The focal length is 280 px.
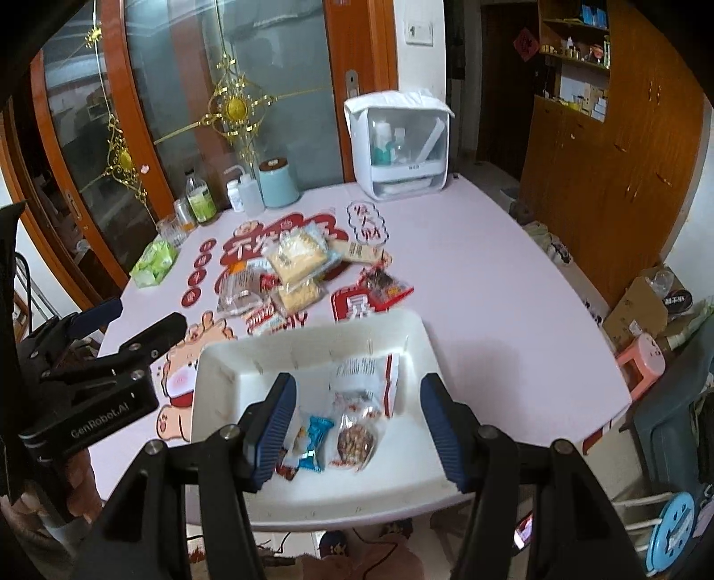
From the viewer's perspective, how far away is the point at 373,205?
704mm

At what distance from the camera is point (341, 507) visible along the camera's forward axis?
0.269 meters

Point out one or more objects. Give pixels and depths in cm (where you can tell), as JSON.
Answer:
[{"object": "clear nut packet", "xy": [354, 441]}, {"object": "white storage box", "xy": [400, 147], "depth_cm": 61.7}, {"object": "green tissue pack", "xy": [156, 262], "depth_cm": 58.8}, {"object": "blue packet", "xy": [315, 439], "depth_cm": 31.2}, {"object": "cardboard box", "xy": [642, 307]}, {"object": "white-red packet", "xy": [366, 374], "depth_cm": 33.4}]

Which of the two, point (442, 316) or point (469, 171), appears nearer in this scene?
point (442, 316)

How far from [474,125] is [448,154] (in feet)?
9.319

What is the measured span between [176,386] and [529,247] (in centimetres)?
80.7

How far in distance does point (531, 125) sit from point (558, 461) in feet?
7.920

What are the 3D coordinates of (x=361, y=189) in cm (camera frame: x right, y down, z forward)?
(1.2, -35.9, 77.8)

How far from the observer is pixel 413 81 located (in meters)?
0.586

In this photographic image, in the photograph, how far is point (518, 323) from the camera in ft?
1.394

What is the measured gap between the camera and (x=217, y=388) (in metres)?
0.350

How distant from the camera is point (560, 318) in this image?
419 mm

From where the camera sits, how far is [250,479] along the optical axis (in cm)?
6.6

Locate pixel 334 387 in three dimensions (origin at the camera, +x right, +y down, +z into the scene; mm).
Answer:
(-30, 104, 343)

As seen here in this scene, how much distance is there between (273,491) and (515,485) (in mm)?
335

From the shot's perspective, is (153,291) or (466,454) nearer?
(466,454)

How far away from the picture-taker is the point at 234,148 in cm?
67.4

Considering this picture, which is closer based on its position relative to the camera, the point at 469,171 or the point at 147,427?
the point at 147,427
